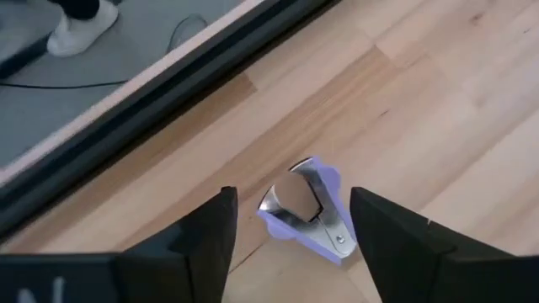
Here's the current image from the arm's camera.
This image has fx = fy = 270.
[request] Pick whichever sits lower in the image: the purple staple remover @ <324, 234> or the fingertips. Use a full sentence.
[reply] In the image, the purple staple remover @ <324, 234> appears lower than the fingertips.
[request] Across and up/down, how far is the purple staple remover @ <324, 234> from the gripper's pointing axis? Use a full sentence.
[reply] To center the purple staple remover @ <324, 234> on the tool axis, the gripper moves 1.8 cm to the right and 3.4 cm down.
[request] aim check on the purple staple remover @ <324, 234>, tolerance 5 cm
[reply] Yes.
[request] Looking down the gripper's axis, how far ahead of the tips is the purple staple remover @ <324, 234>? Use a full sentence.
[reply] Only counting the approach direction, the purple staple remover @ <324, 234> is forward of the fingertip plane by 2.5 cm.
